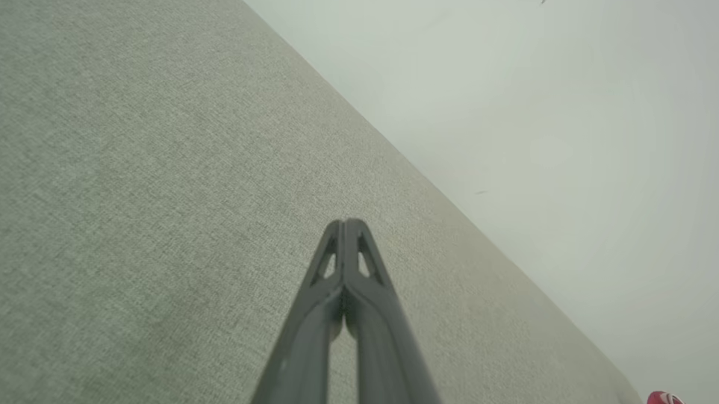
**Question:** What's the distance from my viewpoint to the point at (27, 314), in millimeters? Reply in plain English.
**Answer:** The distance from the camera to the point at (27, 314) is 112 millimeters.

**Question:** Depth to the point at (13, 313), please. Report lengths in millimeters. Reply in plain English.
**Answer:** From the lens, the point at (13, 313) is about 110 millimeters away.

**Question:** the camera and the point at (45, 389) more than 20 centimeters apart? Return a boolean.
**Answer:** False

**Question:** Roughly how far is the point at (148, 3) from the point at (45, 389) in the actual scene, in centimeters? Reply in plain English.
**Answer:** The point at (148, 3) and the point at (45, 389) are 26 centimeters apart.

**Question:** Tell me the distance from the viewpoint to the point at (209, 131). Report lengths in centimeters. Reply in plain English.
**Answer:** The point at (209, 131) sits 22 centimeters from the camera.

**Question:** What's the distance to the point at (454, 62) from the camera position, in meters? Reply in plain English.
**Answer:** Looking through the camera, the point at (454, 62) is about 0.55 meters away.

